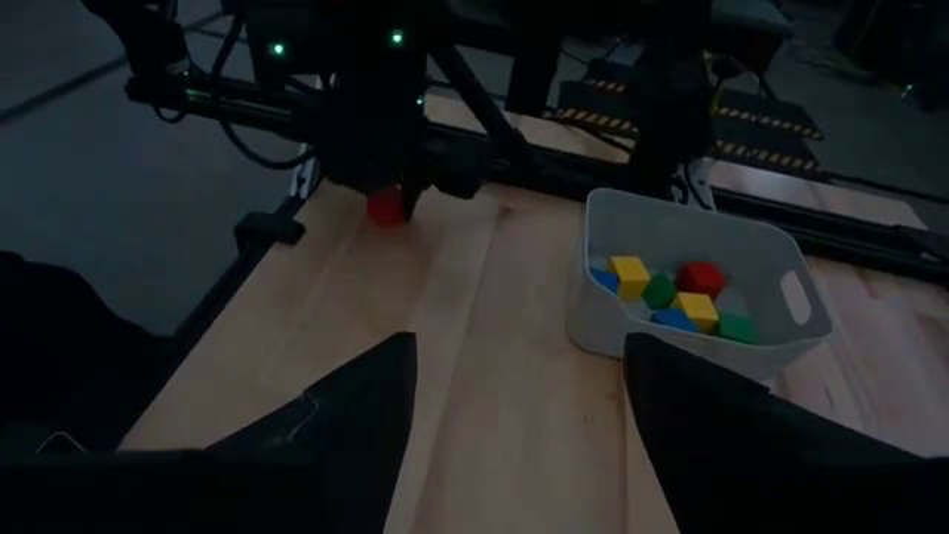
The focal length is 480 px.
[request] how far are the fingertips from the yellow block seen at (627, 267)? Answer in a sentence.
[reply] The fingertips are 35.9 cm from the yellow block seen at (627, 267).
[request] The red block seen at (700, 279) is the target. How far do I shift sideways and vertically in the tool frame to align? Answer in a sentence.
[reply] Move the gripper 19.6 cm to the right and 11.1 cm down.
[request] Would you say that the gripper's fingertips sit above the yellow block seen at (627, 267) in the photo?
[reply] No.
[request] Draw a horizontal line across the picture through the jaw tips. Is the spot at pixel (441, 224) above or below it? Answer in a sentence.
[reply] The spot at pixel (441, 224) appears above the jaw tips in the picture.
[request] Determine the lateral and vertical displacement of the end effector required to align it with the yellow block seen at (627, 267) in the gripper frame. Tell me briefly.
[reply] Go 12.6 cm to the right and 9.9 cm down.
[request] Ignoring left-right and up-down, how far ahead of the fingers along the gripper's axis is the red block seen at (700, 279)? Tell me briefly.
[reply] 32.2 cm.
